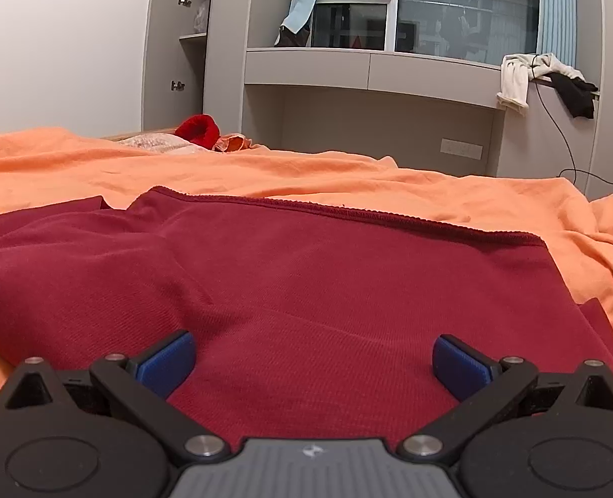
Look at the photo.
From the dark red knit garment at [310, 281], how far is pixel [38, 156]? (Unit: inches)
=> Going straight from the dark red knit garment at [310, 281] to pixel [38, 156] covers 23.8 inches.
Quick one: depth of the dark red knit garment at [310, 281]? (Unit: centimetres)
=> Along the camera's viewing axis, the dark red knit garment at [310, 281] is 24.1 centimetres out.
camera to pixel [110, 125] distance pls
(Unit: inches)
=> Looking through the camera, pixel [110, 125] is about 70.2 inches away.
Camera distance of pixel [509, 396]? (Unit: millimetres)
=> Seen from the camera, pixel [509, 396] lies at a depth of 69 millimetres.
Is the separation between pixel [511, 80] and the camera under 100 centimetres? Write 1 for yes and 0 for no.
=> 0
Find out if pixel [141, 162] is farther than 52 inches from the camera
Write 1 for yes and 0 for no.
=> 0
